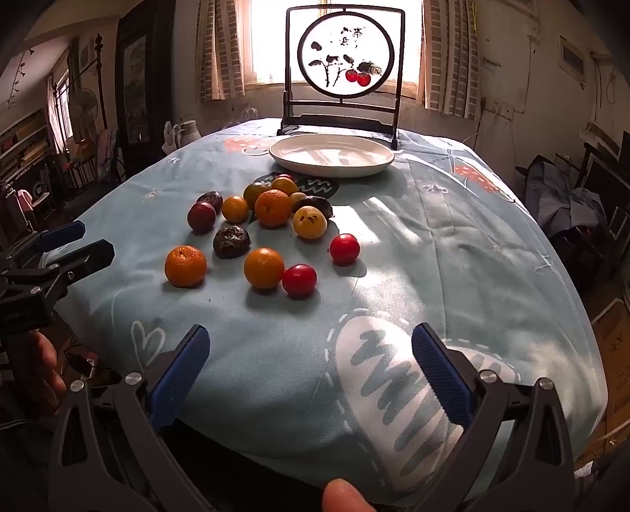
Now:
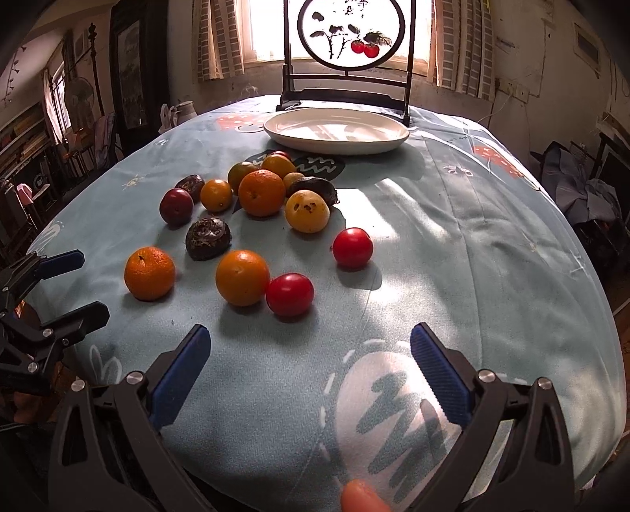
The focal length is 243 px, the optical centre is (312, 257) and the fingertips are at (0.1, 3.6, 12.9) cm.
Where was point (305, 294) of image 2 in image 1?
[311, 279]
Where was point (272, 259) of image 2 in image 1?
[284, 256]
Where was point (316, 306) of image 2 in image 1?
[318, 288]
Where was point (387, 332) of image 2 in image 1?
[370, 304]
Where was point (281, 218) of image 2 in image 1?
[288, 228]
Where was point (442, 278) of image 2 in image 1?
[413, 271]
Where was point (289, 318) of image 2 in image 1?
[299, 297]
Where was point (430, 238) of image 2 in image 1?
[405, 242]
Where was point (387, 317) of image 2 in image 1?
[370, 295]
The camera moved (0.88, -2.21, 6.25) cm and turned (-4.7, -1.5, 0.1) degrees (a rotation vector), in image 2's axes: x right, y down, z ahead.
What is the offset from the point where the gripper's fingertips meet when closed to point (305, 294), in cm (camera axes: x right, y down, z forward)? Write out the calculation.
In image 1: (311, 279)
Lens distortion: small
With the camera's turn undone = (311, 279) rotated by (4.7, 1.5, -0.1) degrees = (317, 259)
Shift in y = 259 - 294 = -35 px
Pixels from centre = 259 - 257 = 2 px
Depth = (focal length · move down - pixels from centre · move ahead) / shift = (243 · (-2.21) - 2 · 6.25) / (-35) = (-537.03 - 12.5) / (-35) = -549.53 / (-35) = 15.7 cm
Right of the camera = (x - centre x) · depth / focal length = (305 - 312) · 15.7 / 243 = -0.5 cm
Down from the camera = (y - centre y) · depth / focal length = (294 - 257) · 15.7 / 243 = 2.4 cm
From the fingertips = (right, down, depth) - fingertips = (-0.5, 2.4, 15.7) - (0.1, 3.6, 12.9) = (-0.6, -1.2, 2.8) cm
Between the fingers? no
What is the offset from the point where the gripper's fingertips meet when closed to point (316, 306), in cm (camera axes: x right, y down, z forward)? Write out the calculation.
In image 1: (318, 288)
Lens distortion: small
With the camera's turn undone = (318, 288) rotated by (4.7, 1.5, -0.1) degrees = (324, 268)
Shift in y = 268 - 306 = -38 px
Pixels from centre = 268 - 257 = 11 px
Depth = (focal length · move down - pixels from centre · move ahead) / shift = (243 · (-2.21) - 11 · 6.25) / (-38) = (-537.03 - 68.75) / (-38) = -605.78 / (-38) = 15.9 cm
Right of the camera = (x - centre x) · depth / focal length = (316 - 312) · 15.9 / 243 = 0.3 cm
Down from the camera = (y - centre y) · depth / focal length = (306 - 257) · 15.9 / 243 = 3.2 cm
From the fingertips = (right, down, depth) - fingertips = (0.3, 3.2, 15.9) - (0.1, 3.6, 12.9) = (0.2, -0.4, 3.0) cm
Between the fingers? no
